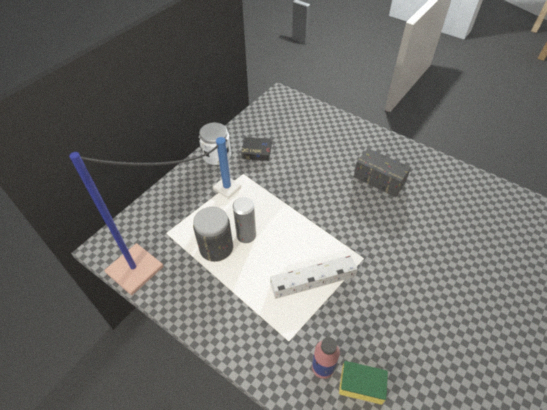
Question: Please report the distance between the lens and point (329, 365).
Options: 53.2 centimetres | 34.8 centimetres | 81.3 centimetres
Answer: 81.3 centimetres

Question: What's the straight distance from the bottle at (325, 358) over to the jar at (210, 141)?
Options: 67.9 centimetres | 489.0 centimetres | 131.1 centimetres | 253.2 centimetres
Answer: 67.9 centimetres

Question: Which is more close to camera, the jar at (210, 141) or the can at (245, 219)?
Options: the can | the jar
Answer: the can

